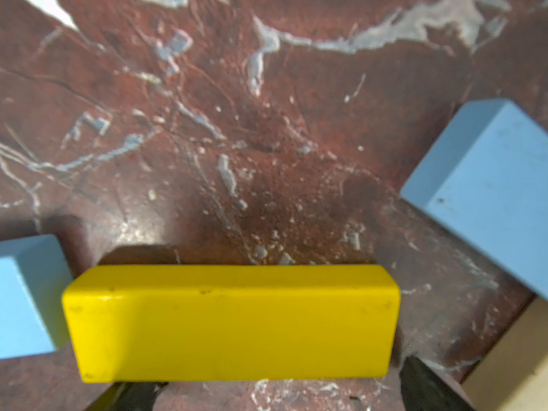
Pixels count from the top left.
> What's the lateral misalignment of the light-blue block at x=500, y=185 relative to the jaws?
right 53 mm
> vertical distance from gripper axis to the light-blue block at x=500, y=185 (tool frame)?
up 66 mm
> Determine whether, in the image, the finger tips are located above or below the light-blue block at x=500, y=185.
below
